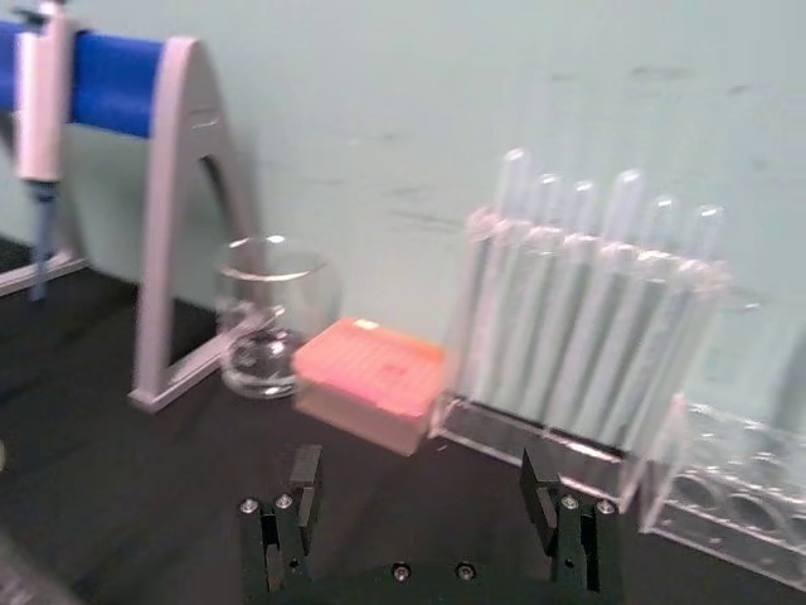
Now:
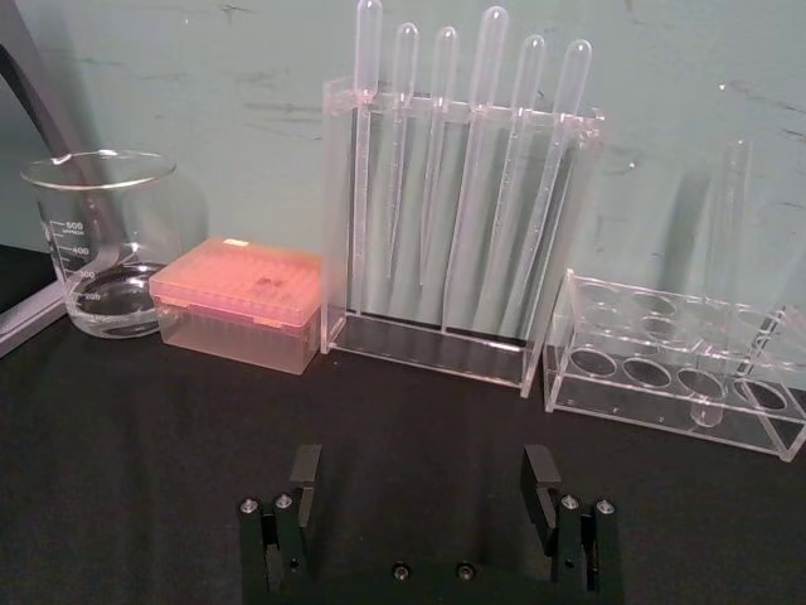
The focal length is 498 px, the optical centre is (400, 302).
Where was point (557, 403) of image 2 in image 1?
[654, 527]
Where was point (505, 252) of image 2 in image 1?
[614, 369]
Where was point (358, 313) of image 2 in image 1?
[466, 401]
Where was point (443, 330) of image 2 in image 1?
[545, 431]
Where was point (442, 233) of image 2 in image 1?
[554, 343]
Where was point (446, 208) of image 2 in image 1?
[561, 321]
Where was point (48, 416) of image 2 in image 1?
[205, 463]
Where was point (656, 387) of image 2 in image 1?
[762, 531]
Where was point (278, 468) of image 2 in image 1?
[389, 547]
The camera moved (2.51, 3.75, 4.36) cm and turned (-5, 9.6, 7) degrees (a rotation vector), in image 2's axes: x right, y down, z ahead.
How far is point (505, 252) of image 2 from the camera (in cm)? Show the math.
Match in image 1: (614, 369)
Lens distortion: small
Corrected for the turn = (614, 369) rotated by (5, -9.6, -7) degrees = (524, 303)
Disparity in y = 303 - 252 = 51 px
Pixels from centre = 303 - 302 = 1 px
Depth = (focal length * move down - pixels from centre * move ahead) / disparity = (498 * 3.75 - 1 * 4.36) / 51 = (1867.5 - 4.36) / 51 = 1863.14 / 51 = 36.5 cm
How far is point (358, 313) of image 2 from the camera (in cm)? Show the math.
Match in image 1: (466, 401)
Lens distortion: small
Corrected for the turn = (466, 401) rotated by (5, -9.6, -7) degrees = (391, 352)
Disparity in y = 352 - 313 = 39 px
Pixels from centre = 352 - 302 = 50 px
Depth = (focal length * move down - pixels from centre * move ahead) / disparity = (498 * 3.75 - 50 * 4.36) / 39 = (1867.5 - 218) / 39 = 1649.5 / 39 = 42.3 cm
